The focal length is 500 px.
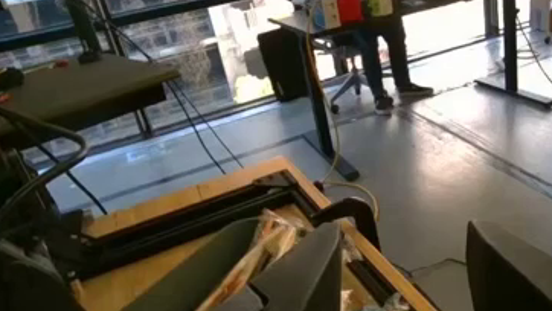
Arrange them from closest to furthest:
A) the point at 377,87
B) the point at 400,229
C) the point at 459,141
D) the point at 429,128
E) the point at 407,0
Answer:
the point at 400,229, the point at 407,0, the point at 459,141, the point at 429,128, the point at 377,87

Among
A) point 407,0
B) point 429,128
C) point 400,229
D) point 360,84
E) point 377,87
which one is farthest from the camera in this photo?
point 360,84

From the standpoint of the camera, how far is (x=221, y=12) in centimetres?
367.6

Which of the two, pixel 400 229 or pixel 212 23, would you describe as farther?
pixel 212 23

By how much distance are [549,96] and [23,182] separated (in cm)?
324.3

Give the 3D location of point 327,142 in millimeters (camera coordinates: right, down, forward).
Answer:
(306, -76, 2871)

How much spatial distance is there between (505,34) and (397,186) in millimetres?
1417

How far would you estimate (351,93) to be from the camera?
145.60 inches

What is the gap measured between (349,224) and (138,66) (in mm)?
780

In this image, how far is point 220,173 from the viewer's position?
9.780 ft

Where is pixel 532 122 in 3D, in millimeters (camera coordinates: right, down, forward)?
(1509, -195, 2689)

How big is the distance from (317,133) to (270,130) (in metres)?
0.584

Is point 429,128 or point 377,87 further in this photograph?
point 377,87

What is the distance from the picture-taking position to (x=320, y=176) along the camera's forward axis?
2677mm

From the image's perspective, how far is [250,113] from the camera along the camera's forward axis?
382.9 centimetres

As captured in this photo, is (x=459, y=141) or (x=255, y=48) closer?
(x=459, y=141)

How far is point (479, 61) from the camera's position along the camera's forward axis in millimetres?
3787

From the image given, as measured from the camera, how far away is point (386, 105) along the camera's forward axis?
3.400m

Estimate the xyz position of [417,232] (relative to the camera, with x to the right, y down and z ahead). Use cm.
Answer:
(60.3, 32.9, 203.9)

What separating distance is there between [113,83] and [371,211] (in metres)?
0.719

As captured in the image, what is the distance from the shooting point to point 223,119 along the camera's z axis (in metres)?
3.850

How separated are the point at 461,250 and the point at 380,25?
45.88 inches

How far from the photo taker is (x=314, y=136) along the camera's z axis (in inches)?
124.42
